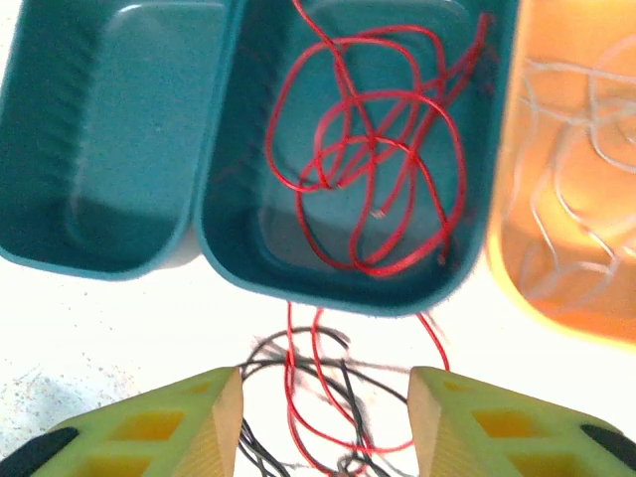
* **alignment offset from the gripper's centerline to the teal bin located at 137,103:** 15.4 cm left and 3.4 cm up.
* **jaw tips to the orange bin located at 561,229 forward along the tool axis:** 15.6 cm.
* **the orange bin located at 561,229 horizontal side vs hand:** Right.
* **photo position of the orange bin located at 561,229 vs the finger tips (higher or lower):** Higher.
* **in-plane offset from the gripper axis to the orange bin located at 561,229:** 15.2 cm right and 2.9 cm down.
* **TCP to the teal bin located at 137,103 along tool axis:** 27.0 cm.
